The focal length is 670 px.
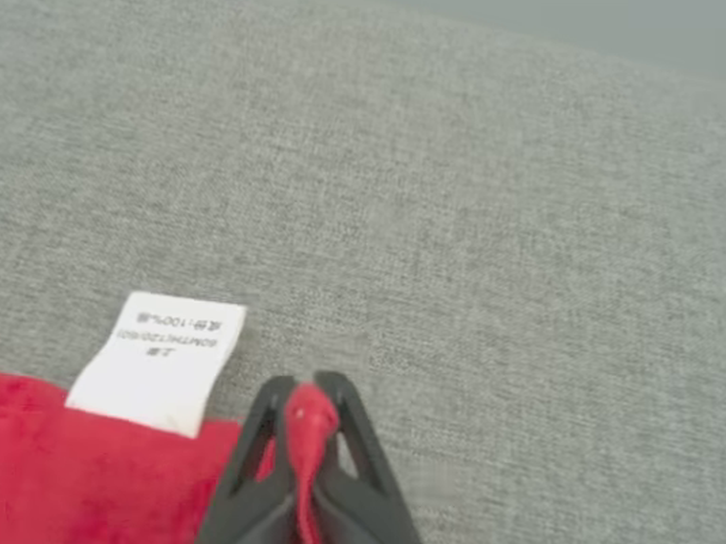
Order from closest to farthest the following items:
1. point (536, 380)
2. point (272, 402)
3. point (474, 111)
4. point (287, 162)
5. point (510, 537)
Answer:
point (272, 402), point (510, 537), point (536, 380), point (287, 162), point (474, 111)

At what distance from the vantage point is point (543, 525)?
0.14m

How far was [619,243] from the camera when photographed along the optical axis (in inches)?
7.50

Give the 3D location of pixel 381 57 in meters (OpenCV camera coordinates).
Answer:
(0.005, -0.067, 0.220)

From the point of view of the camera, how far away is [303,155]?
18.5 centimetres

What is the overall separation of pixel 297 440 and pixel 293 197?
98 millimetres

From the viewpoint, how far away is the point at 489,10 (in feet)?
1.71

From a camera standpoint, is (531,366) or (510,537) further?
(531,366)

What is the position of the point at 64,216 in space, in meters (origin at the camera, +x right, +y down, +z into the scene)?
(-0.072, -0.014, 0.156)

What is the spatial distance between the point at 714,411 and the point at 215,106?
0.15m

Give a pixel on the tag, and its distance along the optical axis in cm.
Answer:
(160,360), 13.5 cm

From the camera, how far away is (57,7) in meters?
0.20

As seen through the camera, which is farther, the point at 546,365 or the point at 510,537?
the point at 546,365

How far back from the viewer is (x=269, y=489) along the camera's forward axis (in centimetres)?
7.8

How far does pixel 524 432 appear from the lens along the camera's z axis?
150mm

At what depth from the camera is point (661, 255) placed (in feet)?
0.63

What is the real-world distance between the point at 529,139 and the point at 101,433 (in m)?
0.15

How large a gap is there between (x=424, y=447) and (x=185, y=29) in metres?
0.15
